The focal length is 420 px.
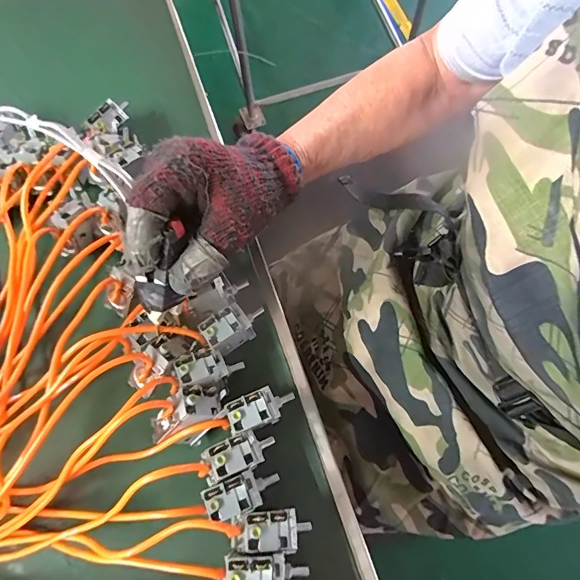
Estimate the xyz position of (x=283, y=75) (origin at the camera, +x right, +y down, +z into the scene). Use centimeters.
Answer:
(-2.2, -78.5, 153.0)

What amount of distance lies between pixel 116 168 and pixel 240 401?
0.616 feet

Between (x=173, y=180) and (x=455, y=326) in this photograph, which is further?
(x=455, y=326)

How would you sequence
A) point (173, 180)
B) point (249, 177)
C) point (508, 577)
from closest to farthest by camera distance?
point (173, 180) < point (249, 177) < point (508, 577)

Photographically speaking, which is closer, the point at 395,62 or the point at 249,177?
the point at 249,177

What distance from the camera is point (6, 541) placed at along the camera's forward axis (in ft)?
0.997

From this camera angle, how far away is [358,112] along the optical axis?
0.354 meters

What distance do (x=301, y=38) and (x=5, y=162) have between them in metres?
1.430

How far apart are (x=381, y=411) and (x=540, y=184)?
260 millimetres

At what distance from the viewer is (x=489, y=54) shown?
0.992 feet

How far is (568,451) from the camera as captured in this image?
1.180ft

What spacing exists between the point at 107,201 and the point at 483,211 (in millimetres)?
298

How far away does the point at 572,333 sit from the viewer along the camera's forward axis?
0.229m

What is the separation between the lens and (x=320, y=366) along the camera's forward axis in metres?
0.441

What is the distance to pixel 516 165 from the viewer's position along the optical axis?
0.237 metres

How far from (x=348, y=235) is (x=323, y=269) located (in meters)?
0.049

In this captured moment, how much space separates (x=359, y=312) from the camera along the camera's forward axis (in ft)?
1.381

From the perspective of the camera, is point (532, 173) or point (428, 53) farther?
point (428, 53)

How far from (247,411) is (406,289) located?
206 mm

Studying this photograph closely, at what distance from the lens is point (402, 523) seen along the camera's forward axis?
1.413 feet

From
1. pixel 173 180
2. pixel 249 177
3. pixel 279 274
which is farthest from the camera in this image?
pixel 279 274

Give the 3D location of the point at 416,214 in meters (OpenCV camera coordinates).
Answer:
(0.135, -0.081, 0.446)

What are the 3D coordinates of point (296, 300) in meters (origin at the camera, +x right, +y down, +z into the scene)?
(0.007, 0.012, 0.486)
